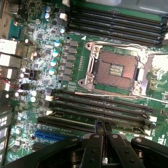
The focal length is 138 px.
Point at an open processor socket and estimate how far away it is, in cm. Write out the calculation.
Position in the image: (116, 68)
Edge pixels: (135, 97), (142, 46)
Apparent span = √((142 − 135)² + (97 − 46)²) = 51 px
Real span ≈ 7.4 cm
Distance from the camera = focal length × real span / apparent span = 138 × 7.4 / 51 = 20.0 cm
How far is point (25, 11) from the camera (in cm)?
19.9
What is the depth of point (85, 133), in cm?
20.9
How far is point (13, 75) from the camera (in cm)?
19.8
